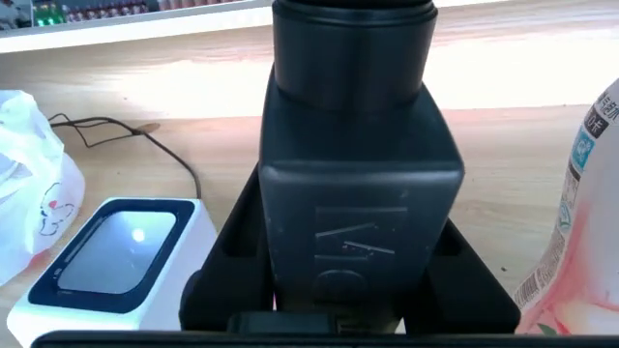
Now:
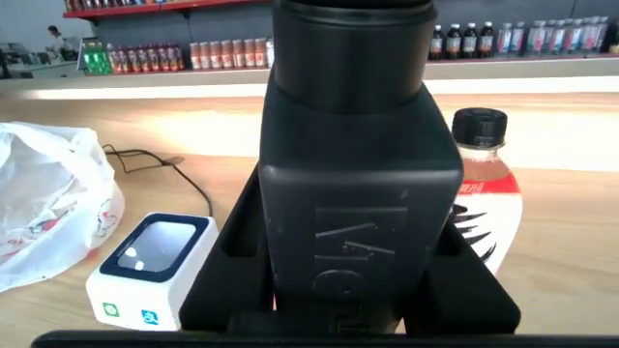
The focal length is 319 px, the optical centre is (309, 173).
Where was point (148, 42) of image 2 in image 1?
[110, 2]
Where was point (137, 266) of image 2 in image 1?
[89, 284]
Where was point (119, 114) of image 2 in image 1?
[71, 75]
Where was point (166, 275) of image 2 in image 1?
[135, 298]
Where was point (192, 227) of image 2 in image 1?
[171, 216]
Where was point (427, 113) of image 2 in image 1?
on the gripper
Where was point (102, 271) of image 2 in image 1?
[30, 299]
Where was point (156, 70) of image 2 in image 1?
hidden
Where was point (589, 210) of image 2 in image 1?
out of view
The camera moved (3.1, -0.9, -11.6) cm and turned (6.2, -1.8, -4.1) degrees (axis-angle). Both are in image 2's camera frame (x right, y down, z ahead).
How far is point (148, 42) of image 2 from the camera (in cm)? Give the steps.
In image 1: (110, 2)
Lens distortion: small
With the camera's turn undone = (110, 2) rotated by (-6.2, 1.8, 4.1) degrees = (144, 34)
Shift in y = 34 − 42 = -8 px, too small to triangulate
Depth ≈ 220.5 cm
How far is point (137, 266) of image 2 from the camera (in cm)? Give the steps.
In image 1: (89, 284)
Lens distortion: small
With the camera's turn undone = (89, 284) rotated by (-6.2, 1.8, 4.1) degrees = (86, 305)
Shift in x = 86 − 137 = -51 px
Pixels from centre = 86 − 309 = -223 px
Depth = (focal length × move right − pixels from centre × move ahead) ÷ shift = (319 × 3.1 − (-223) × (-11.6)) ÷ (-51) = (988.9 − 2586.8) ÷ (-51) = -1597.9 ÷ (-51) = 31.3 cm
